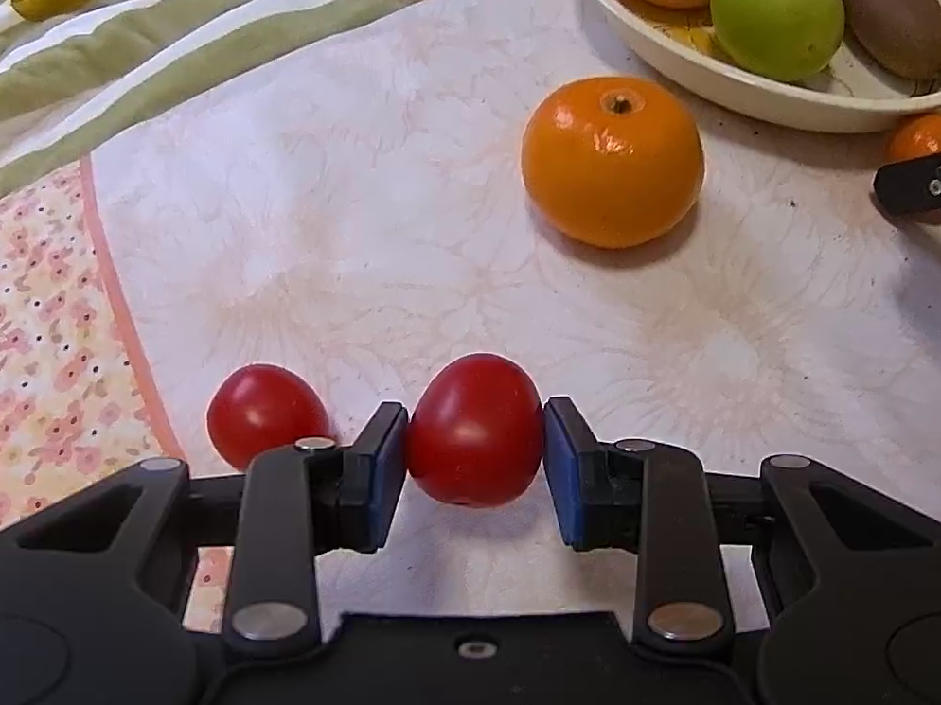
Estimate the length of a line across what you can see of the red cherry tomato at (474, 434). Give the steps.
Real span ~ 3.2 cm
Edge pixels: (474, 354), (474, 506)
Span in the image = 506 - 354 = 152 px
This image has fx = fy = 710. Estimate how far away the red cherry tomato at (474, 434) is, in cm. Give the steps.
Depth = focal length * real span / span in the image = 710 * 3.2 / 152 = 14.9 cm
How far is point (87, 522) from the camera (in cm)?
8.2
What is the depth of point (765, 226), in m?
0.229
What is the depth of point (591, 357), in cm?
20.4
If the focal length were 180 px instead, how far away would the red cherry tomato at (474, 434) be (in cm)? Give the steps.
Depth = focal length * real span / span in the image = 180 * 3.2 / 152 = 3.8 cm
